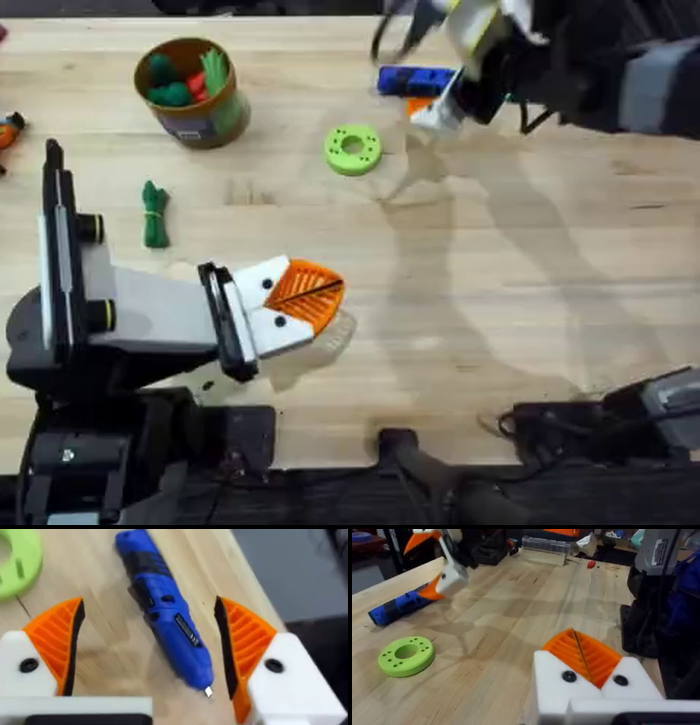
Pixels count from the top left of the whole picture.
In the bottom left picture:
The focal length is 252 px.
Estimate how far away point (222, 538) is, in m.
0.417
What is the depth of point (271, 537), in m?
1.274
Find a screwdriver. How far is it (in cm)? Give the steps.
Position in the image: (162, 621)
Opposite edges: (123, 530), (205, 689)
Size in the image = √((205 − 123)² + (689 − 530)²) = 179 px
True size ≈ 20.3 cm
Distance = focal length × true size / size in the image = 252 × 20.3 / 179 = 28.6 cm
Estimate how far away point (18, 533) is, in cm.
24.9
